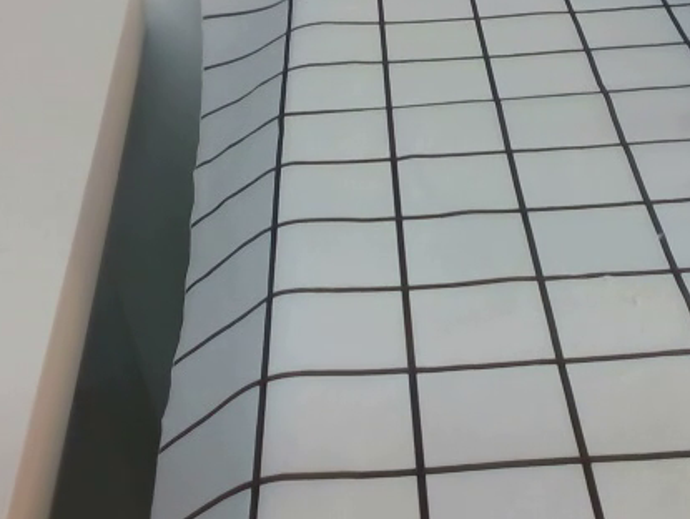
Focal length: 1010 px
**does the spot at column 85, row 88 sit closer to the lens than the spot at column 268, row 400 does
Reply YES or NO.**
NO

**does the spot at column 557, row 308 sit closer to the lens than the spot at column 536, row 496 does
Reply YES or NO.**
NO

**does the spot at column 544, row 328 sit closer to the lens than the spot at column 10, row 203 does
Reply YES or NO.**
YES

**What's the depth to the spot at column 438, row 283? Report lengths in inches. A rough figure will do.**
13 inches

